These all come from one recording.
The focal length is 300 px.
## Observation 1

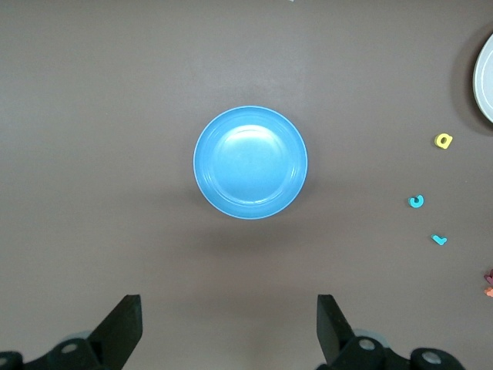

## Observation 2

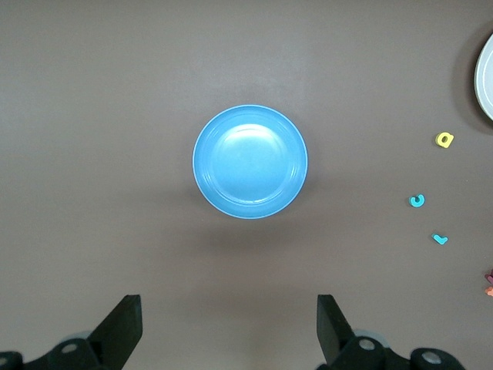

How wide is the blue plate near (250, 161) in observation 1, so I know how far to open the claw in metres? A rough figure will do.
About 0.20 metres.
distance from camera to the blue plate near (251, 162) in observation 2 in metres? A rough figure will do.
About 0.54 metres.
